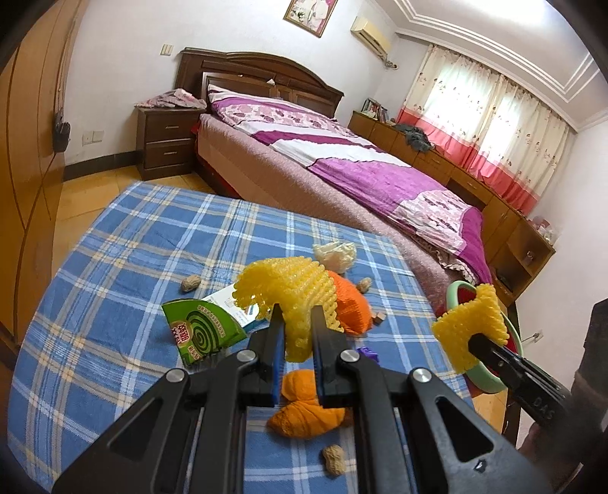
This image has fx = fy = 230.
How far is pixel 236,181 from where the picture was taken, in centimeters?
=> roughly 124.1 centimeters
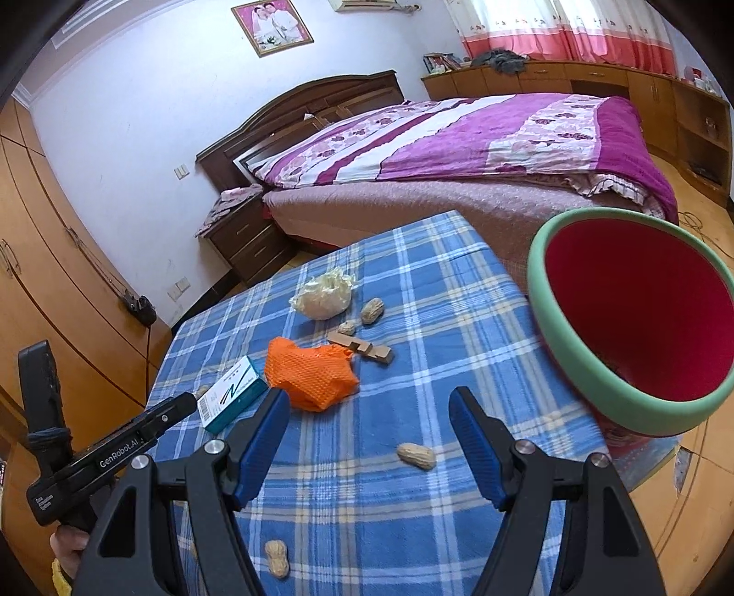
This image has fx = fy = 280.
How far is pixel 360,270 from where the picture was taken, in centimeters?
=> roughly 37.0 centimeters
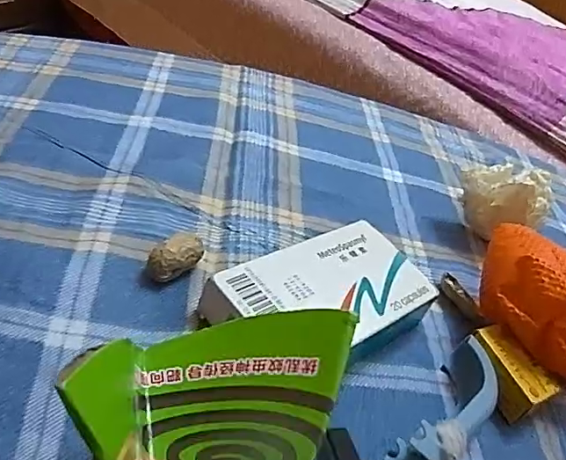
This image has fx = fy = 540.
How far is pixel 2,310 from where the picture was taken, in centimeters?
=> roughly 17.3 centimeters
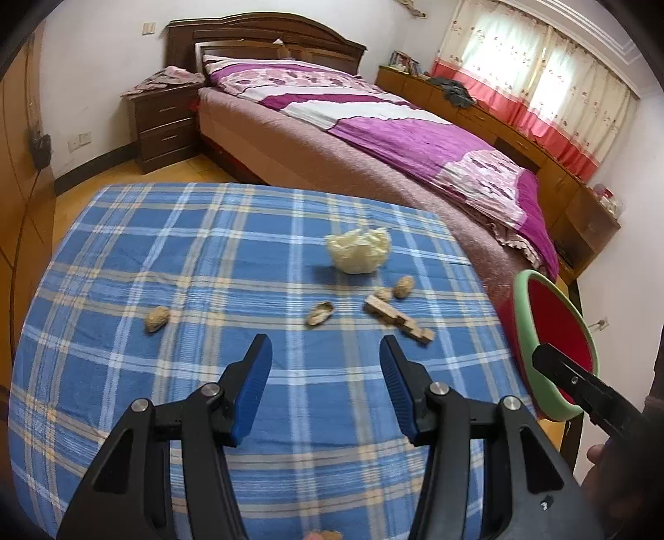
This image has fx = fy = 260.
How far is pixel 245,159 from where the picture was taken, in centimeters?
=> roughly 110.4 centimeters
